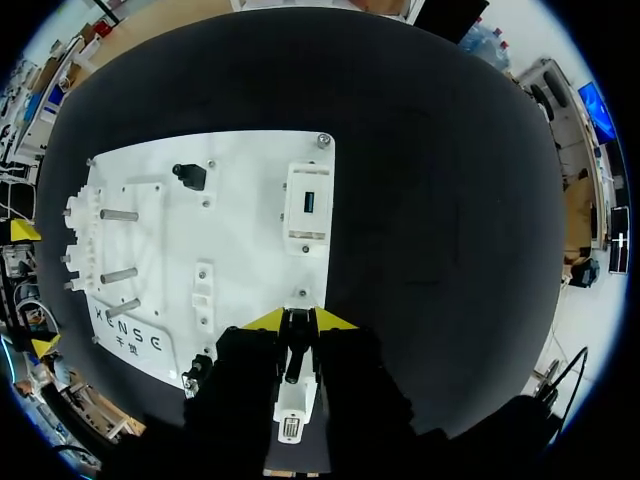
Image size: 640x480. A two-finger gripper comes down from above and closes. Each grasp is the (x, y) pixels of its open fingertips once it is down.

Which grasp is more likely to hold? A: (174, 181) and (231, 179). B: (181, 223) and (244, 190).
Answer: A

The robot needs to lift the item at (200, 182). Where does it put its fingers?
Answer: [[184, 200], [219, 159]]

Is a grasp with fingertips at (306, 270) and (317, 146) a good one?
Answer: Yes

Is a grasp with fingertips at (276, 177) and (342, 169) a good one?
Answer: Yes

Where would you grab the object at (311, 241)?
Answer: [[271, 202], [347, 209]]

